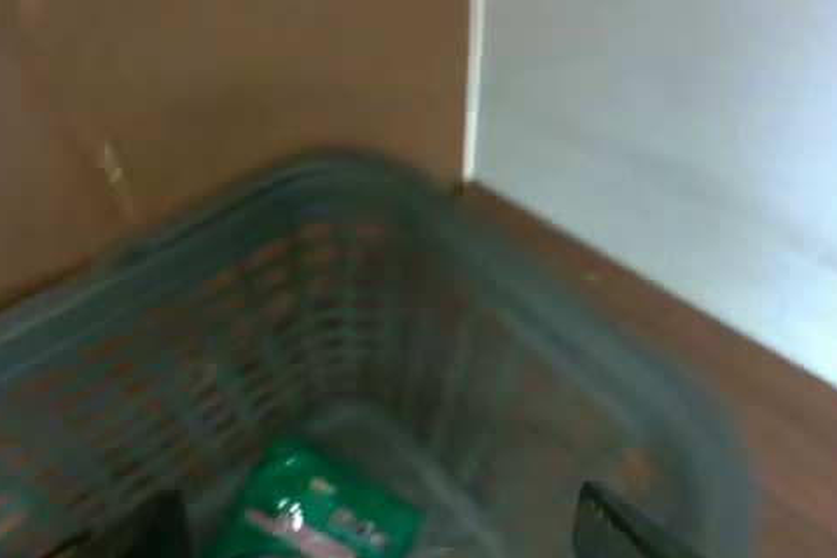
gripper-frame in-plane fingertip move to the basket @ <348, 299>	left 3.0 cm; down 11.1 cm
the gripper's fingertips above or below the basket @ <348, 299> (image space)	below
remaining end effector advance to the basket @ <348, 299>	33.0 cm
